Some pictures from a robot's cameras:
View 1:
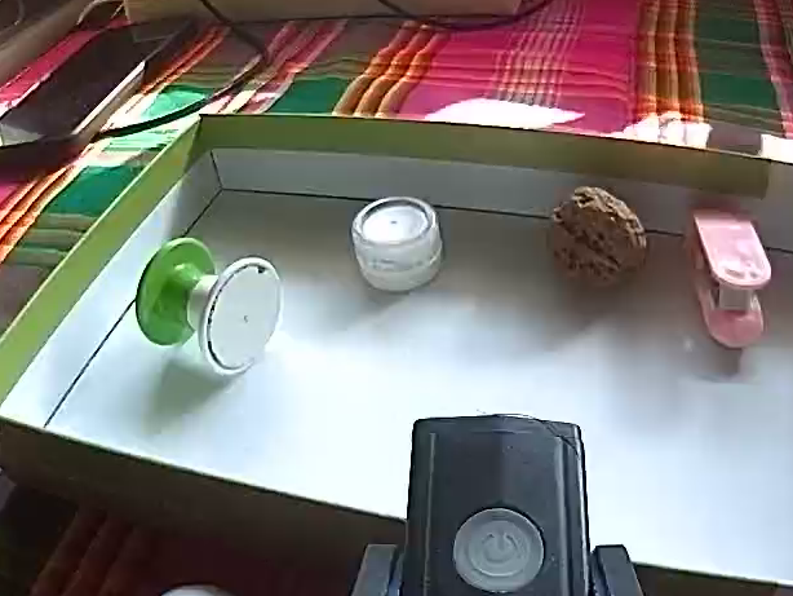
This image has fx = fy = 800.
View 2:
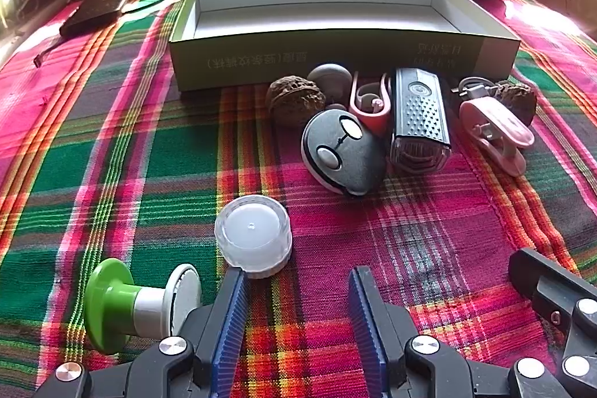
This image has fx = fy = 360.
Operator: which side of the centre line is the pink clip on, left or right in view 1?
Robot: right
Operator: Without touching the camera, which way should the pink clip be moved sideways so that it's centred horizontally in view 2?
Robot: left
